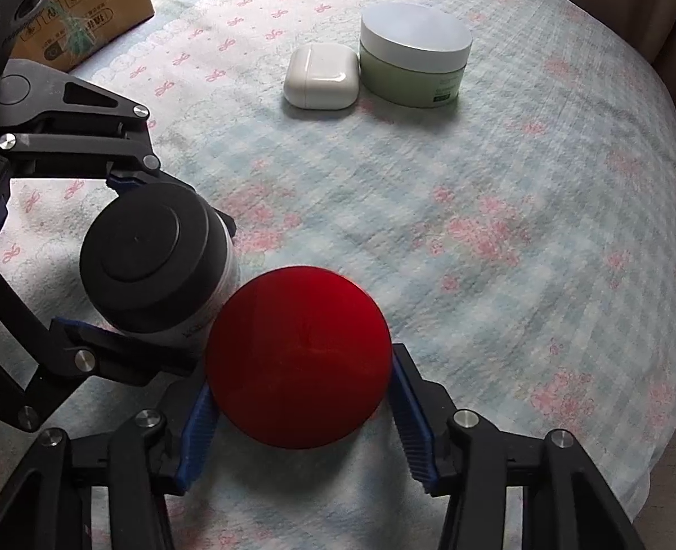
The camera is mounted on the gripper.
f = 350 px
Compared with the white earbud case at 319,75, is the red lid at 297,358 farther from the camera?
no
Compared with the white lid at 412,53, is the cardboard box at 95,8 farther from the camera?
yes
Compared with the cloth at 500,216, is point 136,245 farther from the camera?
no
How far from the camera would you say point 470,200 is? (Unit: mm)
about 160 millimeters
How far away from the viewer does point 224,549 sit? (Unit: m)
about 0.097 meters
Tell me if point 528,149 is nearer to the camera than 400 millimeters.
yes
